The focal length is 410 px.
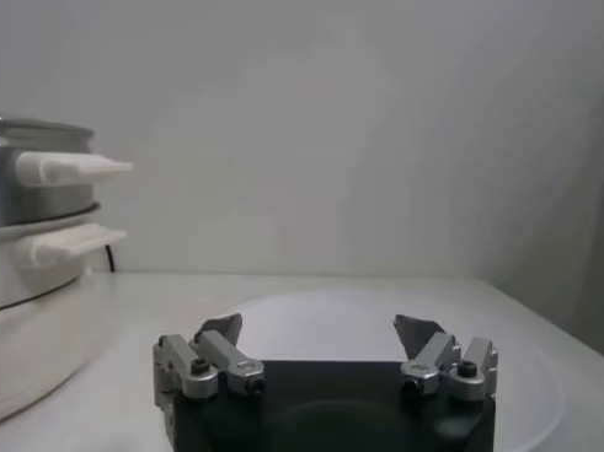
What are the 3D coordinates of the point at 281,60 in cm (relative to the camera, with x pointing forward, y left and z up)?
(63.8, 3.3, 25.8)

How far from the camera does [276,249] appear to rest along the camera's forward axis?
0.697 m

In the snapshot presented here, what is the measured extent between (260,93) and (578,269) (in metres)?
0.643

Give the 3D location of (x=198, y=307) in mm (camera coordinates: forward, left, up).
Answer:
(540, 137, -109)

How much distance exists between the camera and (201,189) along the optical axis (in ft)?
2.206

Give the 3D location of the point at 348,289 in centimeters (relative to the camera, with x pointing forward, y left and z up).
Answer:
(64.7, -7.4, -10.1)

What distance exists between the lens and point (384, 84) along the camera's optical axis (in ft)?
2.139

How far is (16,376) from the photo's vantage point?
0.948 ft

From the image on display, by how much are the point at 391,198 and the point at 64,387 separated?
529mm

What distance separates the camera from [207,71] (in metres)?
0.638

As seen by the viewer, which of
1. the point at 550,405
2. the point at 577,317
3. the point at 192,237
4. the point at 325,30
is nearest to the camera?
the point at 550,405

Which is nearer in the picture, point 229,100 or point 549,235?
point 229,100

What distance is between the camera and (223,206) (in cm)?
67.9

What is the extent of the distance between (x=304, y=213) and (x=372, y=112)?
197 mm

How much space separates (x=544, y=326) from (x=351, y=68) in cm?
46.1

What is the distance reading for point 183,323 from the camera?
1.579ft

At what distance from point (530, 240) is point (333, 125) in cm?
40.3

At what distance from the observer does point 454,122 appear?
26.35 inches

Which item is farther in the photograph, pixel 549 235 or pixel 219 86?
pixel 549 235

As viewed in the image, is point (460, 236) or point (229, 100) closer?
point (229, 100)

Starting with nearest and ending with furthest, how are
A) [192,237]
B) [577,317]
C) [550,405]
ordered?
[550,405], [192,237], [577,317]

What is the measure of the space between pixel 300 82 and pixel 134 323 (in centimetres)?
42.8

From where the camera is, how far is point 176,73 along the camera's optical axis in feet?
2.091
